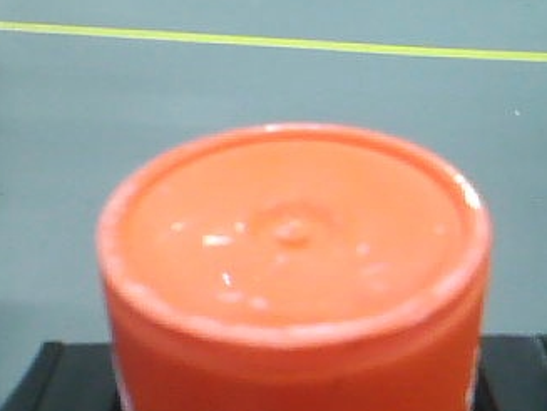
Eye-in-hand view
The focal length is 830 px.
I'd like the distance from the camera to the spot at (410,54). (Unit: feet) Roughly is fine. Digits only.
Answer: 8
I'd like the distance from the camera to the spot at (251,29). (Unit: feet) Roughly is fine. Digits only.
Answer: 8
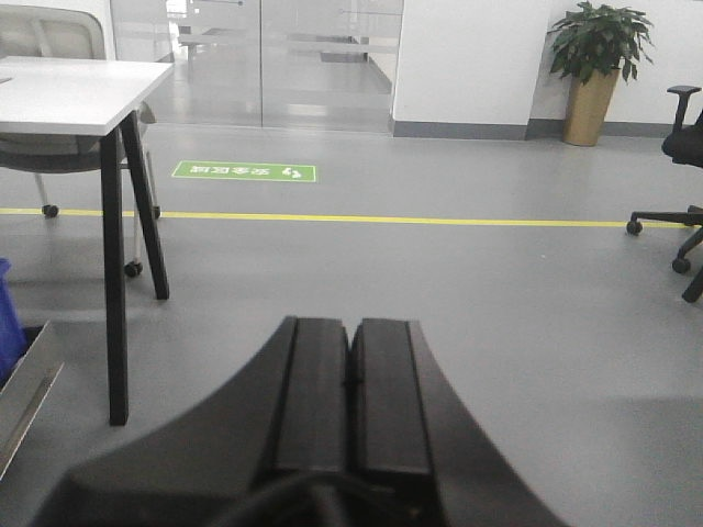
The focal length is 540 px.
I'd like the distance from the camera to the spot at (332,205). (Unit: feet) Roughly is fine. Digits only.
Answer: 9
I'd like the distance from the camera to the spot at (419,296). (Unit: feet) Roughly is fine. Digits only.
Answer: 6
